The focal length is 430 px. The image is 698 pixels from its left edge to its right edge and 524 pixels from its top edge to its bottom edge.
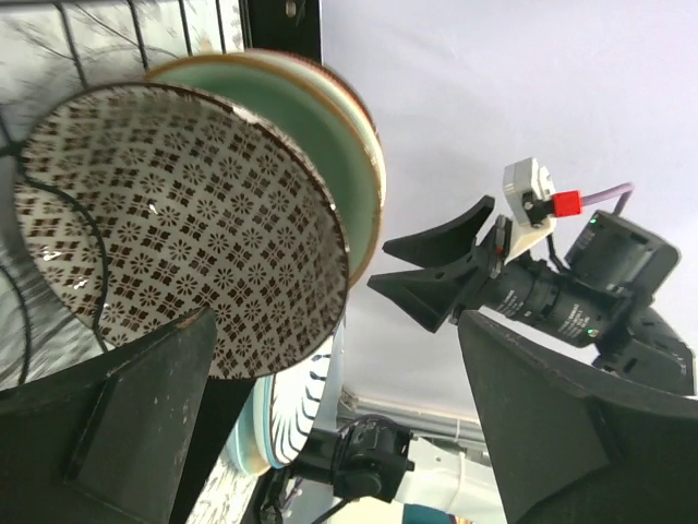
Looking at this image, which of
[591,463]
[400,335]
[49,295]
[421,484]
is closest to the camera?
[591,463]

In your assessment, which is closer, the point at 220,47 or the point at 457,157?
the point at 220,47

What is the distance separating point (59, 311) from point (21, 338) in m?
0.019

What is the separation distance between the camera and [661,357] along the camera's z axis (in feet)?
1.169

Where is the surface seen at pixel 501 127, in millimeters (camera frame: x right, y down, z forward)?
(202, -174, 535)

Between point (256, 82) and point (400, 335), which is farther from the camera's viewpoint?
point (400, 335)

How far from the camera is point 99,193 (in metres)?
0.168

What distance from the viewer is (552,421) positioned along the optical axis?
0.278 ft

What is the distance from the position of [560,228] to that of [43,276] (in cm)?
59.8

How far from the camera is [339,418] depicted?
2.886ft

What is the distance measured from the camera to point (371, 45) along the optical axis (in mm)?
514

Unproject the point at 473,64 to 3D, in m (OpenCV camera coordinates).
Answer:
(0.158, -0.238, 0.503)

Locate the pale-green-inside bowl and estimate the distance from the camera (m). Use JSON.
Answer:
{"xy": [327, 142], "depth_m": 0.162}

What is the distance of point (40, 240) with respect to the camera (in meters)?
0.165

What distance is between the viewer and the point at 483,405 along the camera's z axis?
0.125 m

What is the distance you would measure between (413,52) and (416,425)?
0.682 meters

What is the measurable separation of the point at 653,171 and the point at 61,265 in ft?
2.032

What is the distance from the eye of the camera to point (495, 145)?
0.549 meters
